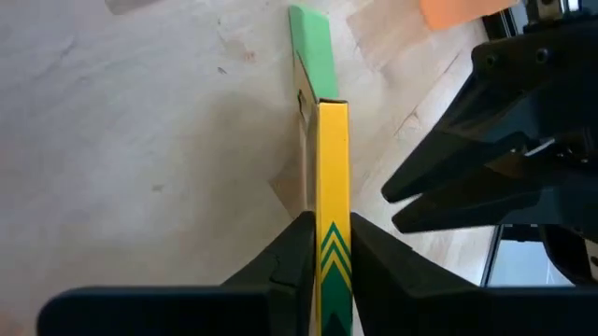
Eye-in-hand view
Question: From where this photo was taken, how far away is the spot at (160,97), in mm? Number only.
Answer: 117

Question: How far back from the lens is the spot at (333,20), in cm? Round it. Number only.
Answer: 19

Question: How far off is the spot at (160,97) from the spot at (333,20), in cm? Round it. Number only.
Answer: 13

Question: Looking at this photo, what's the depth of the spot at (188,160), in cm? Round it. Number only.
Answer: 12

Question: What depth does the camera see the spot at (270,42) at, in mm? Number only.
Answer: 156

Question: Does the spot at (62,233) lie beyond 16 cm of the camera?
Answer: No

